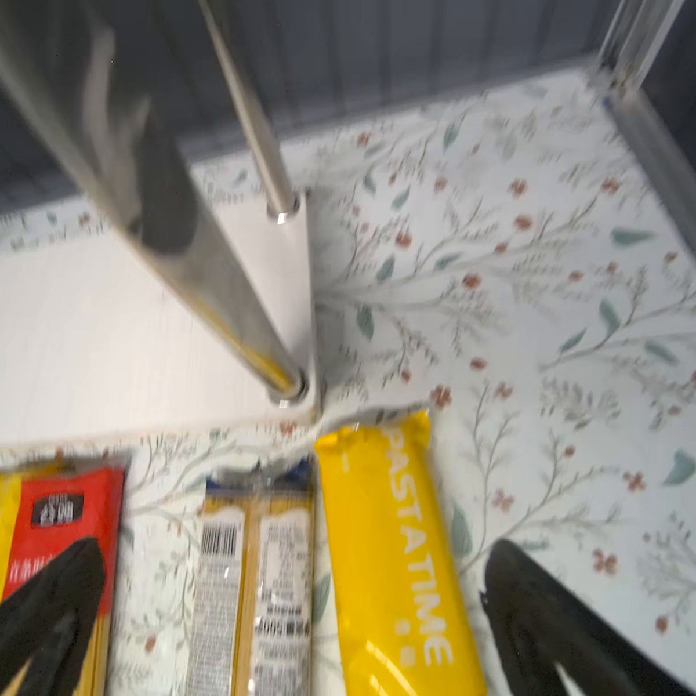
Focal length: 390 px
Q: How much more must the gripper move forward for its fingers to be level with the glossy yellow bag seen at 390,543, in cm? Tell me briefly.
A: Approx. 11.6 centimetres.
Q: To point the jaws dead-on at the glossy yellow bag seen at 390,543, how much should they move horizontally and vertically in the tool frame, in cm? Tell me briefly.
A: Go 6.1 centimetres to the right and 14.2 centimetres down.
